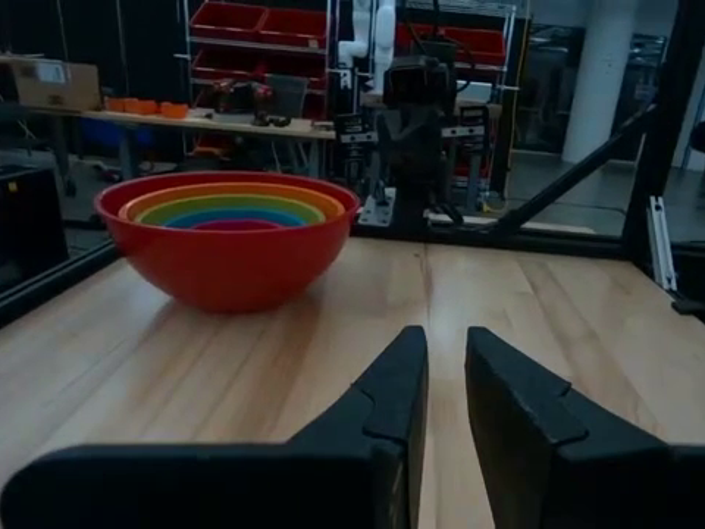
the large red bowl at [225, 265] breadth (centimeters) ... 20.5
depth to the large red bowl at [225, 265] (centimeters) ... 41.1
